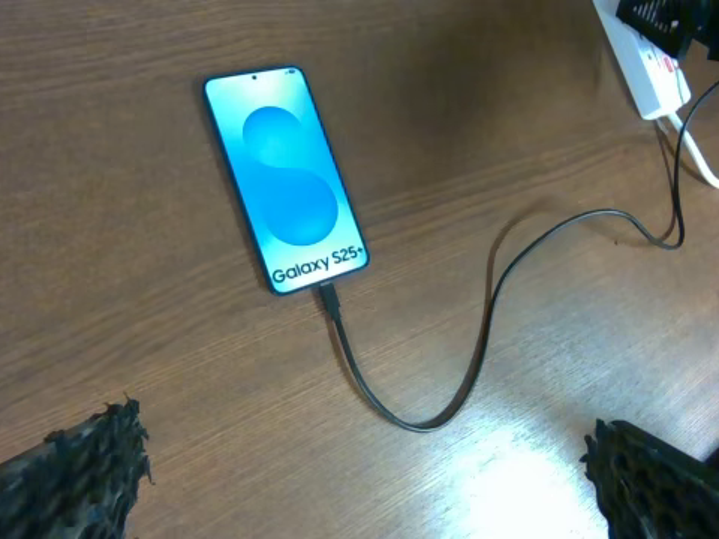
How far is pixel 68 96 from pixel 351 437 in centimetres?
29.0

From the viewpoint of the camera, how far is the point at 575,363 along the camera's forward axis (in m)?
0.418

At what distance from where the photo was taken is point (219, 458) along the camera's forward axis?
12.06 inches

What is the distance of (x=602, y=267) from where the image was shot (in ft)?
1.471

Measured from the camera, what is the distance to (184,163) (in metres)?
0.331

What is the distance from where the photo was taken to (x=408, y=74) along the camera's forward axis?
408mm

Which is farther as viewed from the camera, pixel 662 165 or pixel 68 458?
pixel 662 165

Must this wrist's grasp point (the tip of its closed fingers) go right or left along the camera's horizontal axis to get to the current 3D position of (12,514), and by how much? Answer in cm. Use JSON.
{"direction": "left", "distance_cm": 4.9}

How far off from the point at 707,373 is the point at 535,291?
0.743ft

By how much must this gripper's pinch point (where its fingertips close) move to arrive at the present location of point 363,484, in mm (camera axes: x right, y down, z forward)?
(1, 114, 239)

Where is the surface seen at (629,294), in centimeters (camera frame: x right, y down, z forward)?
(25.9, 2.4, 45.5)

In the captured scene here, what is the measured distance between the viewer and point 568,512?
1.277ft

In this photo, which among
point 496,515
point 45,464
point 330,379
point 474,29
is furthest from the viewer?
point 474,29

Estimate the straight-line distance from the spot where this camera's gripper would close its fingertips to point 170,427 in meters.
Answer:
0.244

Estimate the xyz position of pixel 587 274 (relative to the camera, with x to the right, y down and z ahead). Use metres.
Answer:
(0.210, 0.005, 0.440)

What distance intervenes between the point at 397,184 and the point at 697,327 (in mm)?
353

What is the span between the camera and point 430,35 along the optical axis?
42.3 centimetres

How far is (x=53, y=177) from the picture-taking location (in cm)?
30.2

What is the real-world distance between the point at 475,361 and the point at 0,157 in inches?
13.66

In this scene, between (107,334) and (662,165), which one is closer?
(107,334)

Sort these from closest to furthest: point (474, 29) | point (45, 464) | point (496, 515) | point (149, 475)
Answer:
point (45, 464) < point (149, 475) < point (496, 515) < point (474, 29)

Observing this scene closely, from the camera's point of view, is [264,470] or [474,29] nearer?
[264,470]

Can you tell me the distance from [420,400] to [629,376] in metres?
0.218

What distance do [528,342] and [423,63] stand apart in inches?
9.96

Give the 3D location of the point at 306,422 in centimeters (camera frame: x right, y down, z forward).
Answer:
(-3.5, 10.3, 32.8)

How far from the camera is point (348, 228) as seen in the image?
356 millimetres

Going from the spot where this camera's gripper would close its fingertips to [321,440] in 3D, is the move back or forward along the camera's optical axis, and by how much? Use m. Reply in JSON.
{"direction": "forward", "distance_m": 0.235}
